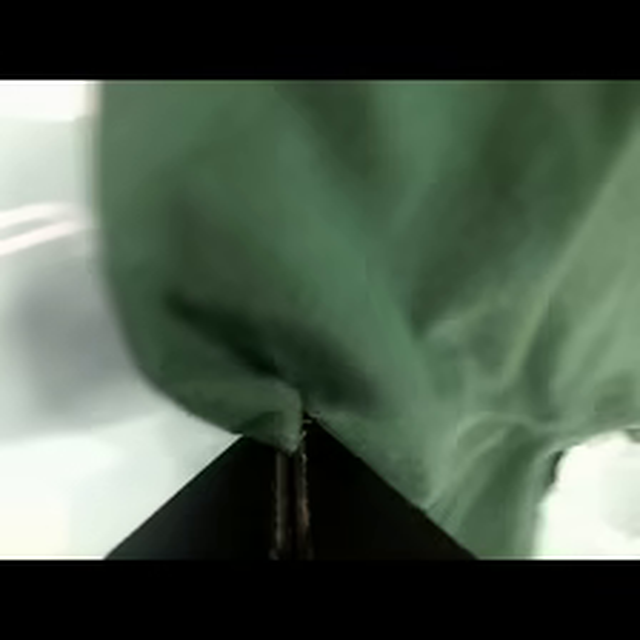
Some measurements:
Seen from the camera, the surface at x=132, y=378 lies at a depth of 147 millimeters.
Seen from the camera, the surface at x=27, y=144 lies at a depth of 109 millimeters.
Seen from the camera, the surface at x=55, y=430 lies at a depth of 144 millimeters.
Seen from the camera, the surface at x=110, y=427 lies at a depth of 152 millimeters.
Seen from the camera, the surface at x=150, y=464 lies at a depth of 165 millimeters.
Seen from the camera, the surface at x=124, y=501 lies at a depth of 167 millimeters.
